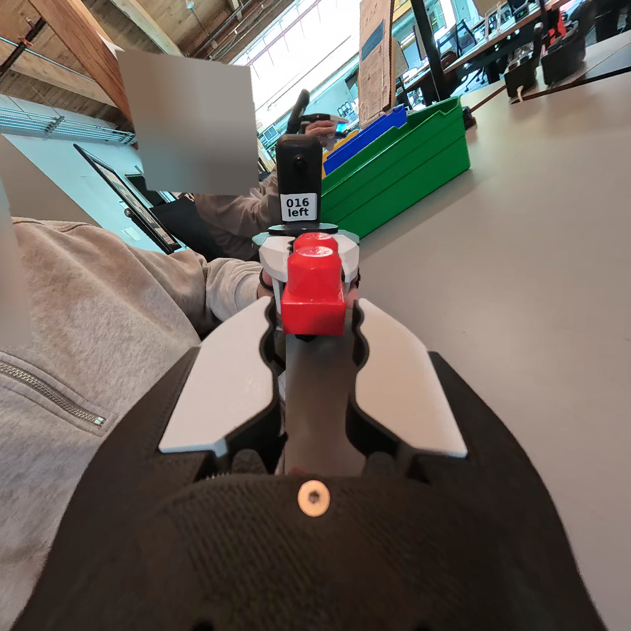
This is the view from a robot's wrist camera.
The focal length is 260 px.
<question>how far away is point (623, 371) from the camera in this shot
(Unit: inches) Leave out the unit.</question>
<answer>5.3</answer>
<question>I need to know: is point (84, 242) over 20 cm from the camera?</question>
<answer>Yes</answer>
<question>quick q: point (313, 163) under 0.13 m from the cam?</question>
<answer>No</answer>
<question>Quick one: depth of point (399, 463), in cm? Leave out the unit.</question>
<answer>6.6</answer>
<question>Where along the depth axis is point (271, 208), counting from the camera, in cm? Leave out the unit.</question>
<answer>88.3</answer>
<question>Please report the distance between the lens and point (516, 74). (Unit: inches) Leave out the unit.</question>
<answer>21.6</answer>
